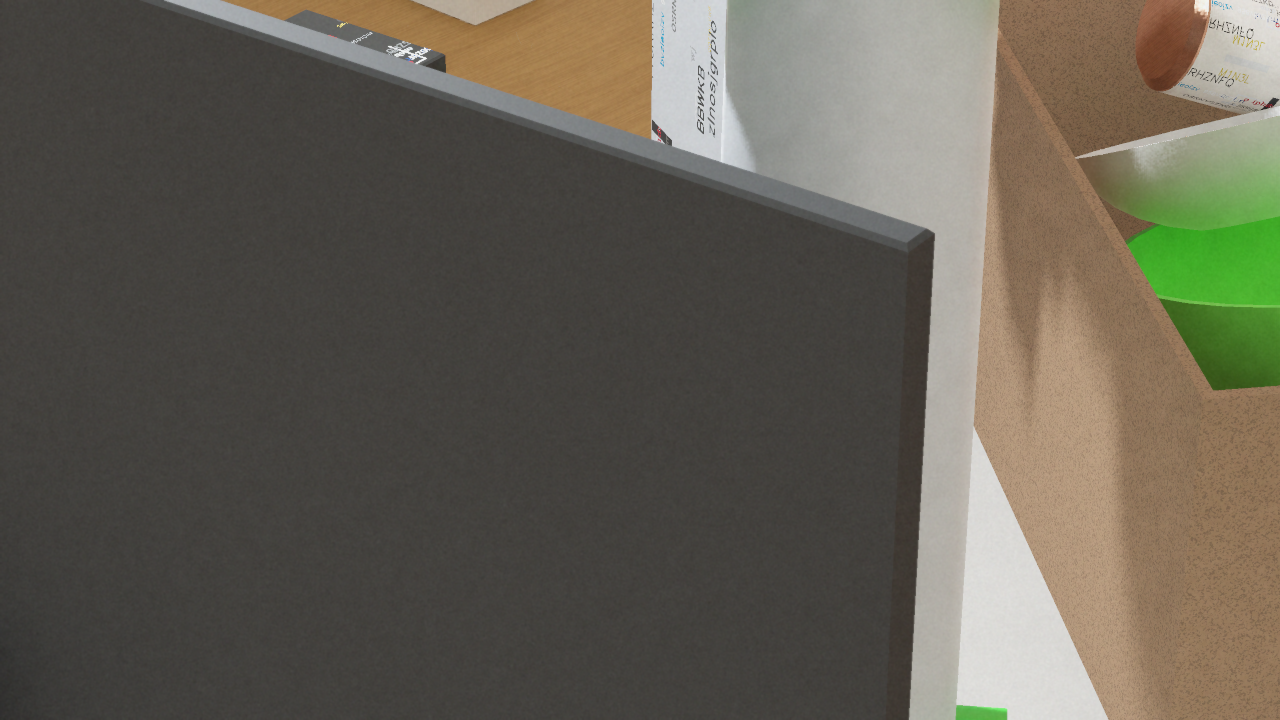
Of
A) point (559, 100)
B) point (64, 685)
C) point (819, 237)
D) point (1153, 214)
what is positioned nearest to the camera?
point (819, 237)

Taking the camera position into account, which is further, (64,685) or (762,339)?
(64,685)

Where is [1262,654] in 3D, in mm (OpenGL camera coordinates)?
(206, -97, -1074)

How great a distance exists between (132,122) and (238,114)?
2.9cm

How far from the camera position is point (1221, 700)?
3.547ft

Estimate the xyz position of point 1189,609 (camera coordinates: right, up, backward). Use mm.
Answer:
(179, -81, -1060)

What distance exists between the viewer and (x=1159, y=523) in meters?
1.08

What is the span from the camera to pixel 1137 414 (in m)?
1.09

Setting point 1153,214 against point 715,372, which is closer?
point 715,372

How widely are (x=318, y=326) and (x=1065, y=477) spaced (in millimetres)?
633

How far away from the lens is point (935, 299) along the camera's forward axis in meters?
0.73

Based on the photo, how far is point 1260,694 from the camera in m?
1.08

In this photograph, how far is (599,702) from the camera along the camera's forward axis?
0.60 m

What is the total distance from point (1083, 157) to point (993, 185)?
0.157ft

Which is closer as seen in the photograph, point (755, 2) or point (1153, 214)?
point (755, 2)

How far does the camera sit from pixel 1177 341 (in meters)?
1.05

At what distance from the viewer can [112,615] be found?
67.7 cm

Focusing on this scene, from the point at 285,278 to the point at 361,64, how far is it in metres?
0.05

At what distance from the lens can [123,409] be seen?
2.118ft

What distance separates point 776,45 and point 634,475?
0.567 feet

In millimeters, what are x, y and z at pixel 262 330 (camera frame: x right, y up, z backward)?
(-71, 6, -610)

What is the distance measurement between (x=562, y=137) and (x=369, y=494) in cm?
10.0

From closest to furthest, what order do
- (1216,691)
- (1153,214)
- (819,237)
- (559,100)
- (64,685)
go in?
1. (819,237)
2. (64,685)
3. (1216,691)
4. (1153,214)
5. (559,100)
